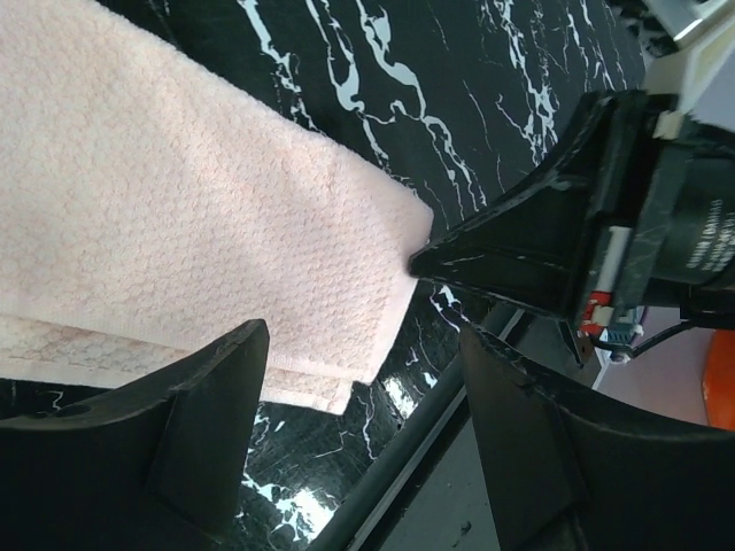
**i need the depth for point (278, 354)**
0.209 m.

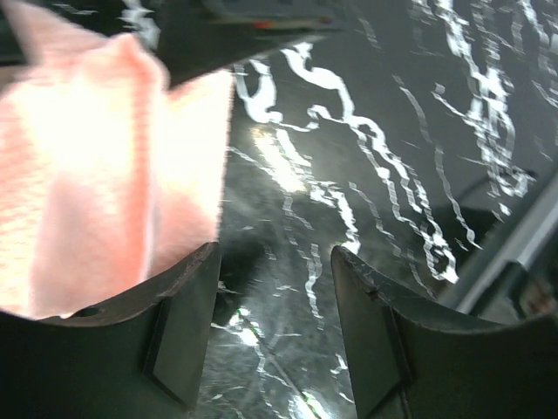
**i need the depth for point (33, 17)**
0.134 m.

